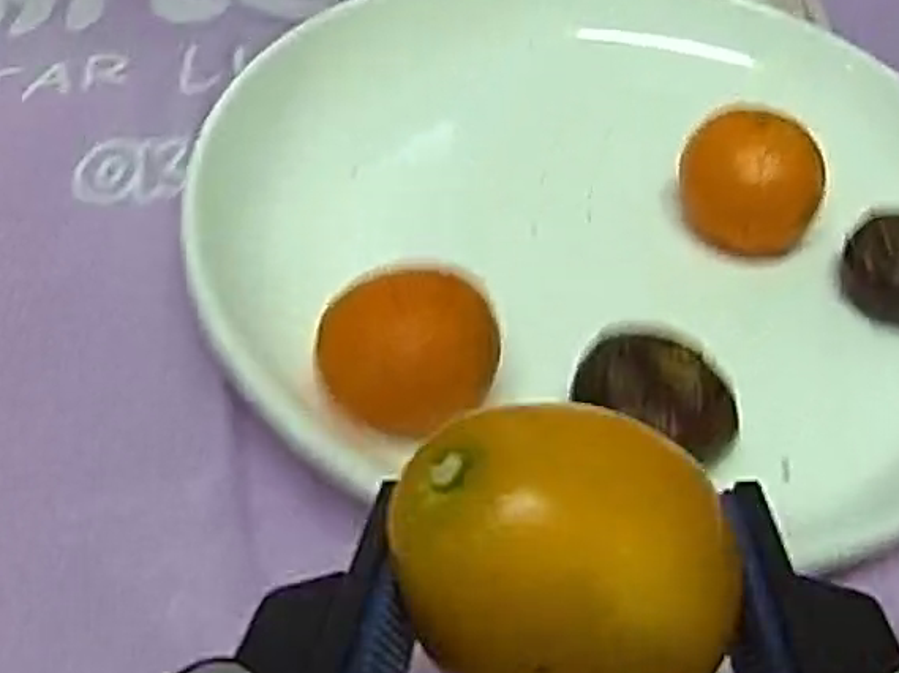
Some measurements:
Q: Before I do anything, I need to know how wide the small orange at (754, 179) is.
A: Just about 1.7 inches.
